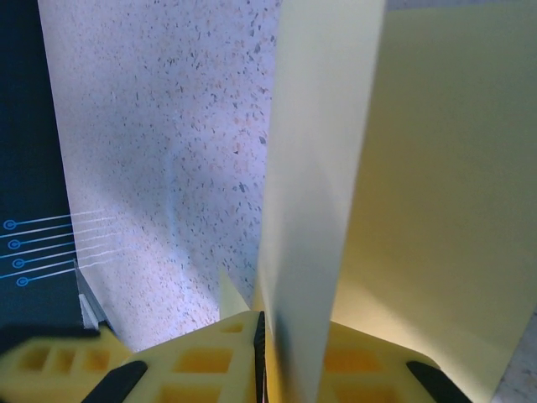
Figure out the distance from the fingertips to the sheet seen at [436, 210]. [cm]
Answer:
roughly 5.4cm
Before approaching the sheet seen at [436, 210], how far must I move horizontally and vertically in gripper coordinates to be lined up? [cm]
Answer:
4.2cm right and 3.4cm up
